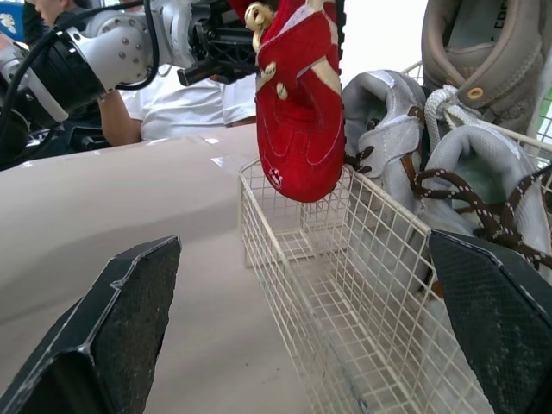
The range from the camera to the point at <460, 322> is 3.3 inches.
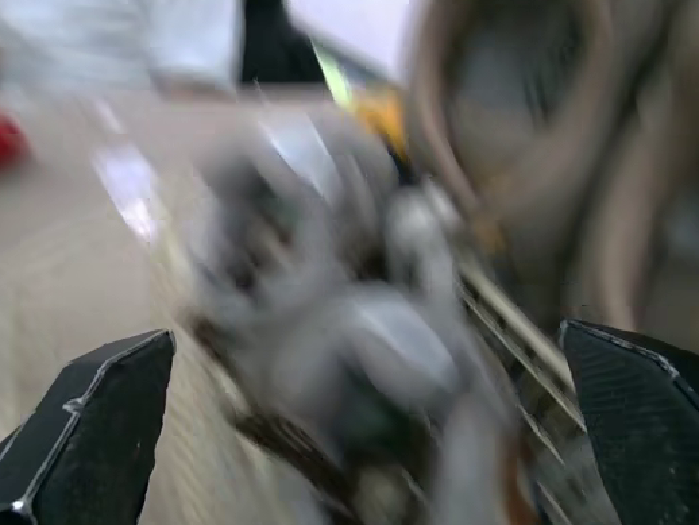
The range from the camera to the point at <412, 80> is 6.9 inches.
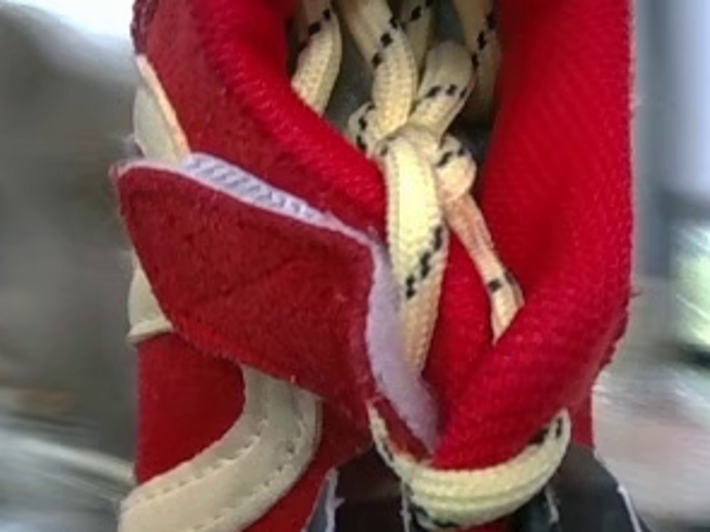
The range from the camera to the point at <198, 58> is 3.5 inches.
